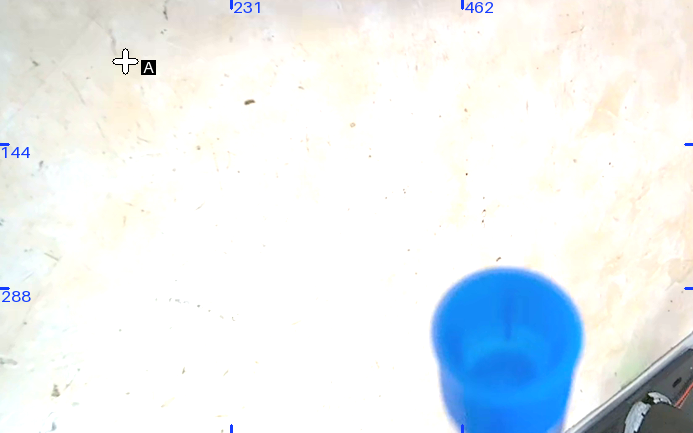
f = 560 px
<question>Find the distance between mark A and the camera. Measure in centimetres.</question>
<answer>27.5 centimetres</answer>
